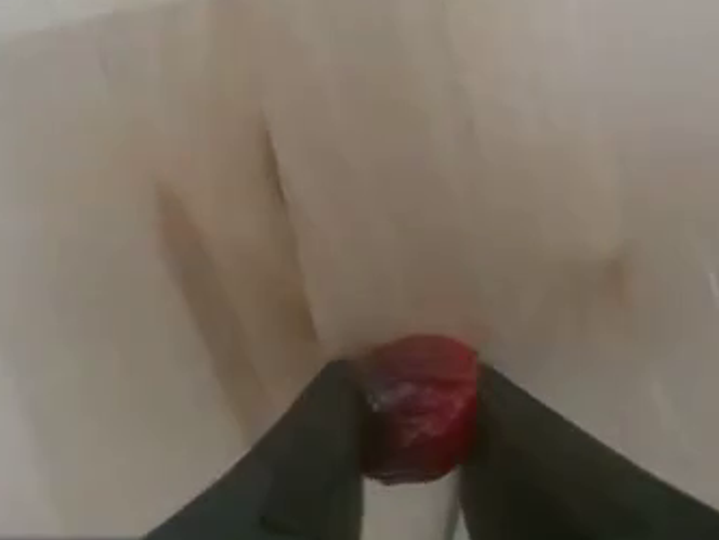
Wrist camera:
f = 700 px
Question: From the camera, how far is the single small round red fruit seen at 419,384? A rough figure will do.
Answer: approximately 0.09 m

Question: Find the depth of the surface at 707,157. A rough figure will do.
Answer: approximately 0.10 m

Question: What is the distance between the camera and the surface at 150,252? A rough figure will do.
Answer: approximately 0.10 m

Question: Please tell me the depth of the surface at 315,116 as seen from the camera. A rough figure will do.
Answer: approximately 0.09 m

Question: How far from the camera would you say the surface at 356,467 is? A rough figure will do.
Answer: approximately 0.07 m

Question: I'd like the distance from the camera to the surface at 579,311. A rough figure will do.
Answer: approximately 0.10 m

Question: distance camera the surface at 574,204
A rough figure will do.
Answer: approximately 0.10 m

